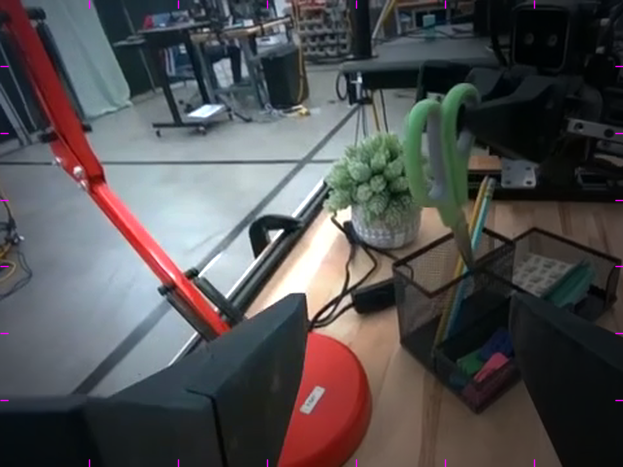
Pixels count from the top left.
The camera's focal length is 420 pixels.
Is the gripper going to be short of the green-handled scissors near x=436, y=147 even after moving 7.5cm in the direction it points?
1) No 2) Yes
2
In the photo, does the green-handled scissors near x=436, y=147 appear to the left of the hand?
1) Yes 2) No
2
